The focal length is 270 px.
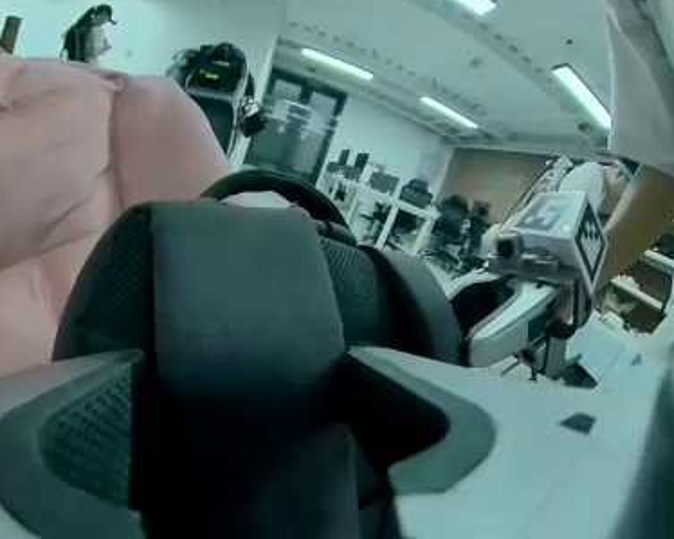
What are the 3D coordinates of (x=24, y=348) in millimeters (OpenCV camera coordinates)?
(-250, 87, 134)

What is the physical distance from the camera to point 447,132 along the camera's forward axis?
608.5cm

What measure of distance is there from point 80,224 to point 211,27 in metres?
3.872

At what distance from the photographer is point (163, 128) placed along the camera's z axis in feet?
0.907

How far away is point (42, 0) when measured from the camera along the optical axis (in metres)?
1.065

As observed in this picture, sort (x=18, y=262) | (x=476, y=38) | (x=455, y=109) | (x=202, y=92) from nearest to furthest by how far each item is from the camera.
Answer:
(x=18, y=262) < (x=202, y=92) < (x=476, y=38) < (x=455, y=109)

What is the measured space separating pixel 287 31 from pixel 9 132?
4.847 metres

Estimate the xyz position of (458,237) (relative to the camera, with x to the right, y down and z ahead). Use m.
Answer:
(1.972, -0.469, 4.489)

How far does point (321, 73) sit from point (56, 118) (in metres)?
6.086

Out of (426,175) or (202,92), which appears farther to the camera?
(426,175)

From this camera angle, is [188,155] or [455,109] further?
[455,109]

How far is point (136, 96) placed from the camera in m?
0.247

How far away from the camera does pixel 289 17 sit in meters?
2.960

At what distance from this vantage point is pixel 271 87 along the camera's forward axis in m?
4.976

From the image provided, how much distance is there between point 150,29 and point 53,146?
3981 mm

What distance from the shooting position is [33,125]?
0.118m

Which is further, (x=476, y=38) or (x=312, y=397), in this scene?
(x=476, y=38)

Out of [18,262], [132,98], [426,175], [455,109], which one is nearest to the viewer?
[18,262]

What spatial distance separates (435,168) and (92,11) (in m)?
7.147

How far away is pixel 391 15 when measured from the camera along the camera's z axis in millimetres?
2485

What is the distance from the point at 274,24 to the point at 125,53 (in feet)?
6.811

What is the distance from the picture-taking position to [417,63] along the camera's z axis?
3.605 m

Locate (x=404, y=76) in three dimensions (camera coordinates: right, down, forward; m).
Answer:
(1.376, -3.224, 4.149)
